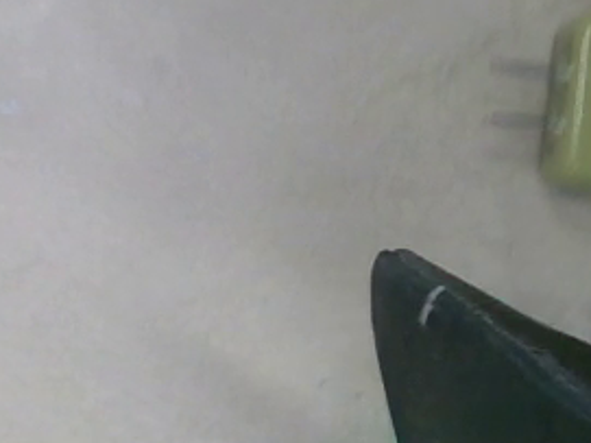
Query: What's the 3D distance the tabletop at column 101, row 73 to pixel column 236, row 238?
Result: About 6.0 cm
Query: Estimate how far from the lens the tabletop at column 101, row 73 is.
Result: About 26.1 cm
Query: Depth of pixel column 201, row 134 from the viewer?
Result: About 26.0 cm
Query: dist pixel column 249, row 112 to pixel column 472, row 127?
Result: About 5.8 cm
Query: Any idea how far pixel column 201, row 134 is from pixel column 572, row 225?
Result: About 9.7 cm
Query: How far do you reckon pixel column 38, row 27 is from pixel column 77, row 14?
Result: About 1.2 cm
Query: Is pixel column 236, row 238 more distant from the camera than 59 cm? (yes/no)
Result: No
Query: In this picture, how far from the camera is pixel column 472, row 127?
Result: About 25.8 cm
